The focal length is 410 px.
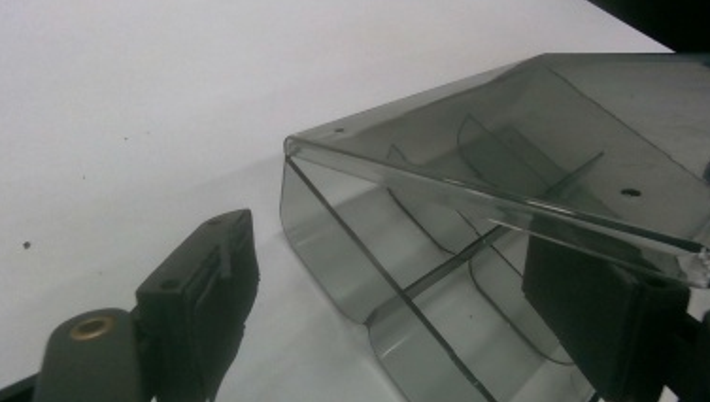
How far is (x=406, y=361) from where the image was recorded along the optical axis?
0.441ft

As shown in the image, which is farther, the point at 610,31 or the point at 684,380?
the point at 610,31

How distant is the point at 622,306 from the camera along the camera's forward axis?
0.070m

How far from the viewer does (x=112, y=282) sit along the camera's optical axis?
0.480 ft

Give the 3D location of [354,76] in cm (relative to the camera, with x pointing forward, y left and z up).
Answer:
(26.7, 0.1, 8.1)

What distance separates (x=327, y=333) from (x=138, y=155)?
0.386ft

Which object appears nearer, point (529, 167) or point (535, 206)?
point (535, 206)

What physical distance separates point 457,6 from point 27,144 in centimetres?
35.1

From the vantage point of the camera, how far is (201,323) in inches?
2.66

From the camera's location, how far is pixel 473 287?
7.17 inches

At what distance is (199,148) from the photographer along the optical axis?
7.76 inches

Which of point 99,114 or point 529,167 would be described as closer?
point 529,167

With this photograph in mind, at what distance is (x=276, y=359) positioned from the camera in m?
0.144

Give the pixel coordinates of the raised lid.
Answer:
(556, 144)

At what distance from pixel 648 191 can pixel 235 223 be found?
3.44 inches

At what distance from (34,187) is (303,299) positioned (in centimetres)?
11.8

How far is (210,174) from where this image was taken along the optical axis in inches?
7.42

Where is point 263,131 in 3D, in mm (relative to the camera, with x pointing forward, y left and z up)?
(215, 48, 37)
